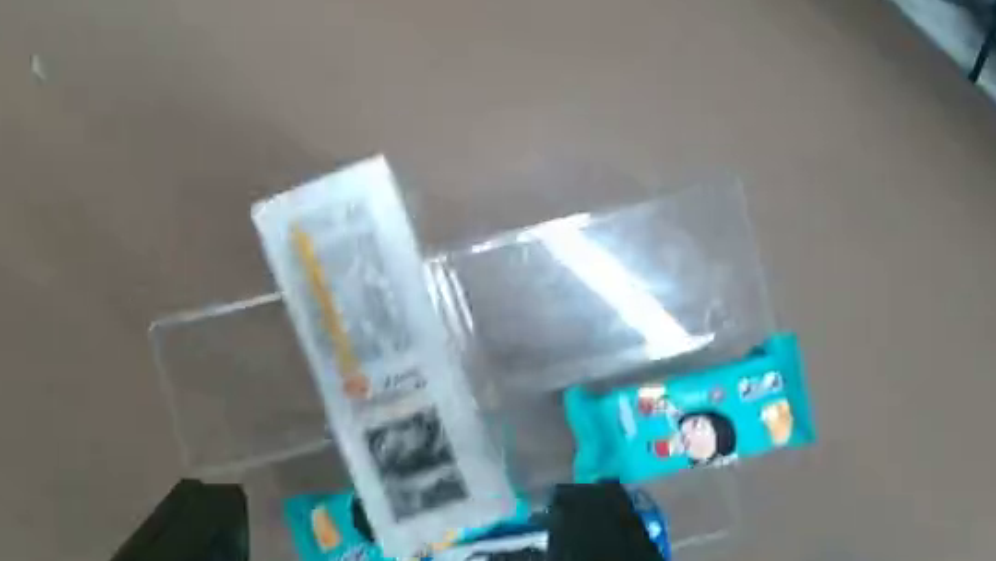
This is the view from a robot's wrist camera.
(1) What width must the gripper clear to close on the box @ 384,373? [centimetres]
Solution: It's about 3.5 centimetres across.
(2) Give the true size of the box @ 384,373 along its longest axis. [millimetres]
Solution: Probably 95 millimetres.
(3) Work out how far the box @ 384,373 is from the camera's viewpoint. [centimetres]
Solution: Looks like 17.7 centimetres.
